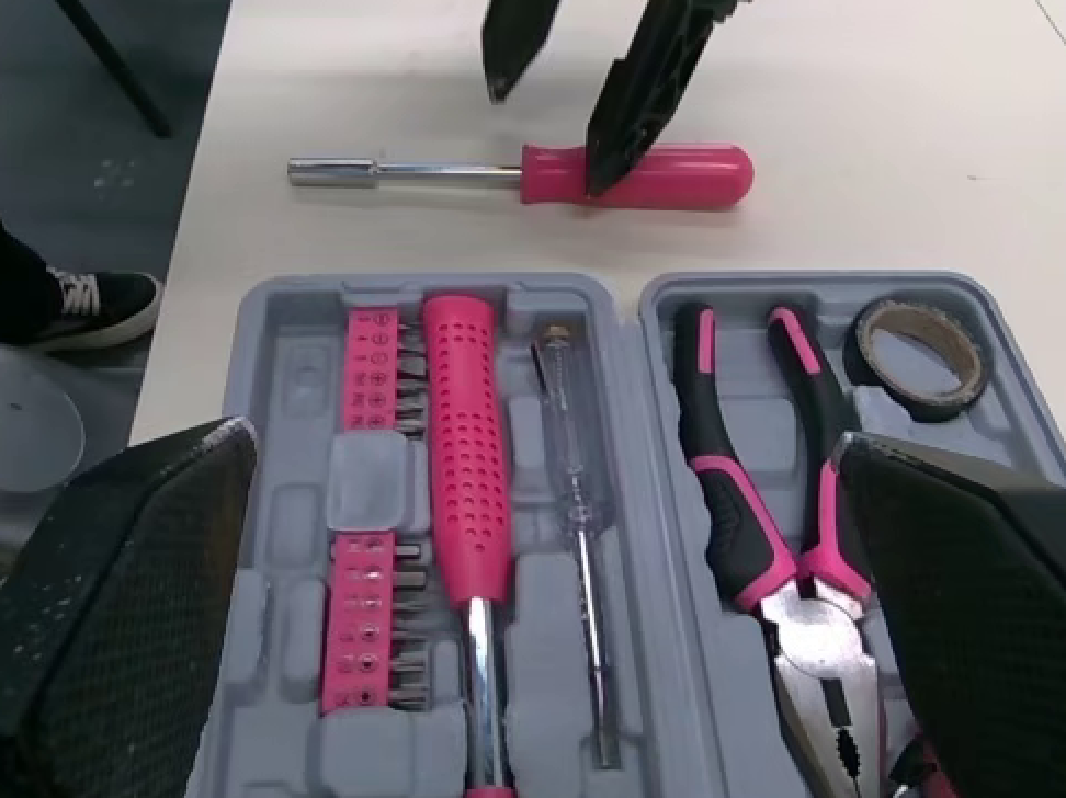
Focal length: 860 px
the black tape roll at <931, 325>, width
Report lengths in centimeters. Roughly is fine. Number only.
4
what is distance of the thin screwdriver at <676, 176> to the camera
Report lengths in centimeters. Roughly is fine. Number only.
32
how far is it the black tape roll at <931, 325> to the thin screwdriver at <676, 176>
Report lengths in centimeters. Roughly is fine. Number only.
10
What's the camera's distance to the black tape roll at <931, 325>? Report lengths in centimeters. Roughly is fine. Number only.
29
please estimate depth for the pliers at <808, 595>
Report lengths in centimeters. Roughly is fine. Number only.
23
